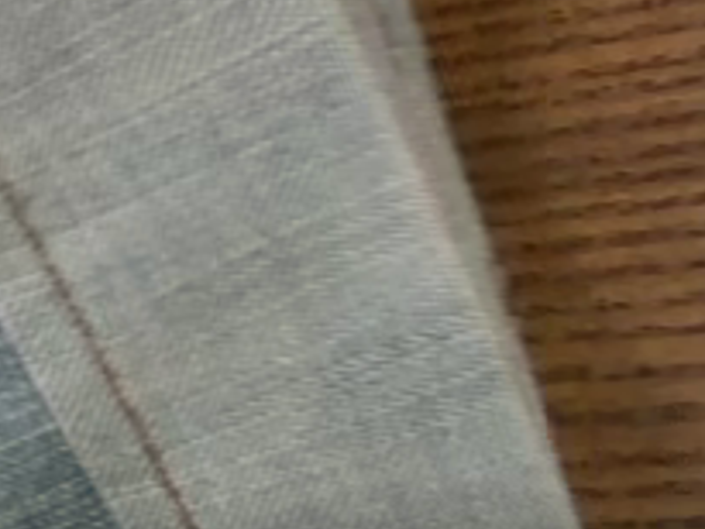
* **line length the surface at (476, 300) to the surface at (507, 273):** 0.005 meters
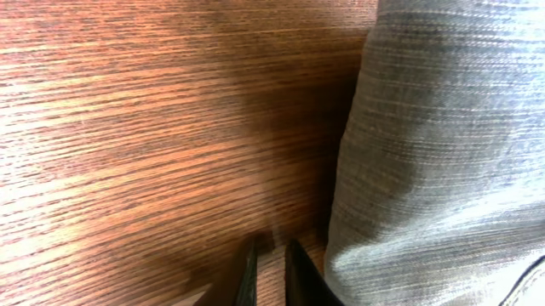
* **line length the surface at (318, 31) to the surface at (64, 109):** 0.082 meters
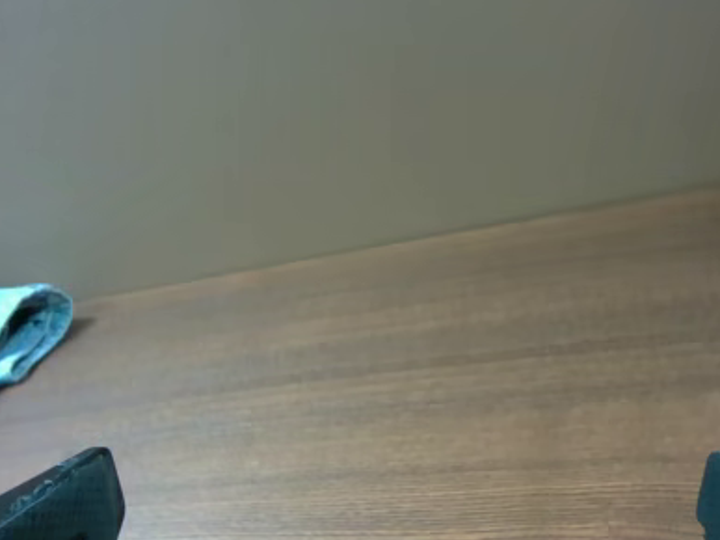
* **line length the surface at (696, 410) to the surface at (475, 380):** 0.140 meters
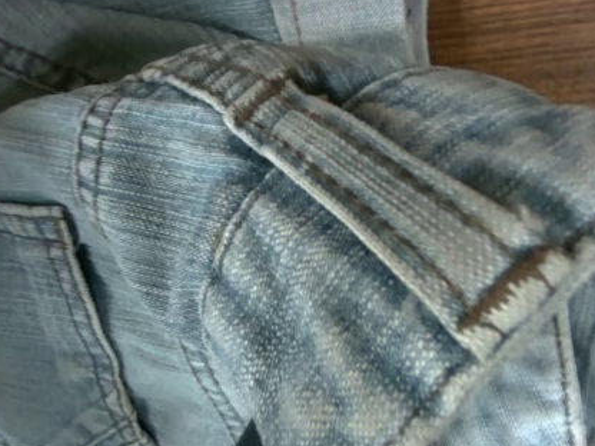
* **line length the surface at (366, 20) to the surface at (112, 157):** 0.071 meters
